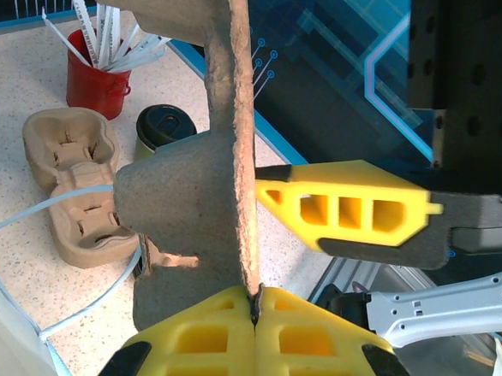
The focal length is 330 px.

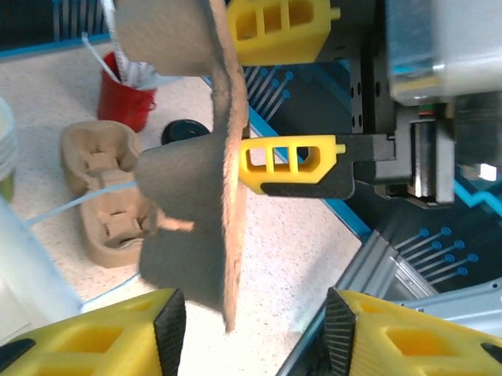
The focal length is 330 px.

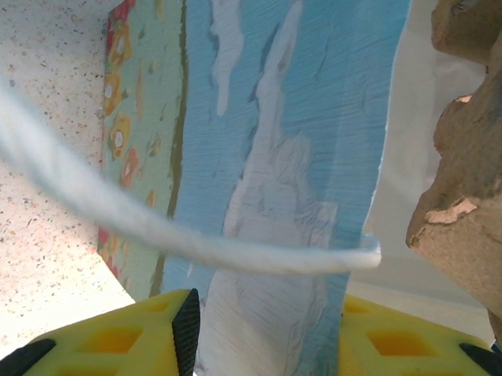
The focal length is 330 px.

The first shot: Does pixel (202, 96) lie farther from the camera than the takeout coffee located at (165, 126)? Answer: yep
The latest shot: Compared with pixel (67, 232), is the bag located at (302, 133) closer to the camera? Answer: yep
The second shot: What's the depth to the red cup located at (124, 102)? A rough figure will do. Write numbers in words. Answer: fifty-five centimetres
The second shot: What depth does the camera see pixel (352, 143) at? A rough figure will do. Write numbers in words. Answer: thirteen centimetres
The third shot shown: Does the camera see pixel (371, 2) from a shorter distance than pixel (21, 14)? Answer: yep
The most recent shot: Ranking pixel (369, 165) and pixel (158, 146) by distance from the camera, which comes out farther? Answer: pixel (158, 146)
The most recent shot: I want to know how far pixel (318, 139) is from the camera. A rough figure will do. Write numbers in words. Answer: eight centimetres
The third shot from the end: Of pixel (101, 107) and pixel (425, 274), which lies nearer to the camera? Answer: pixel (101, 107)
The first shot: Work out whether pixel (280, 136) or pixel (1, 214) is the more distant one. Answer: pixel (280, 136)
